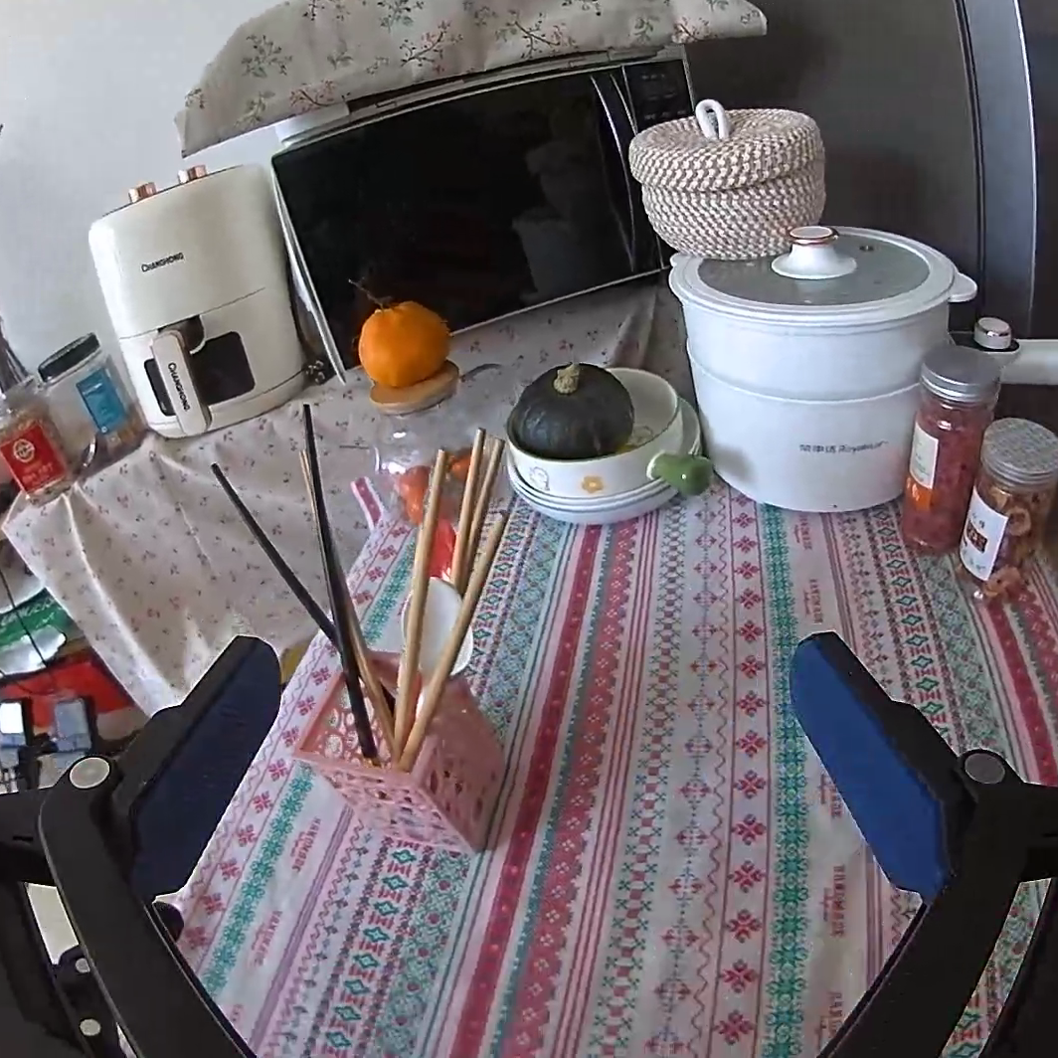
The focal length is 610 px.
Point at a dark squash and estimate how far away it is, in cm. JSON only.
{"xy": [575, 414], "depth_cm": 47.9}
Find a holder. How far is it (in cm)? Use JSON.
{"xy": [437, 803], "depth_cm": 25.8}
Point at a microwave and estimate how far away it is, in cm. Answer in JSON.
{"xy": [481, 198], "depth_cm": 56.9}
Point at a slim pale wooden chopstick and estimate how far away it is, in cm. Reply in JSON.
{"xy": [404, 723], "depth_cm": 27.3}
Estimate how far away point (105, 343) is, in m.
0.625
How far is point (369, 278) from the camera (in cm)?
57.1
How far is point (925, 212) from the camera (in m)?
0.516
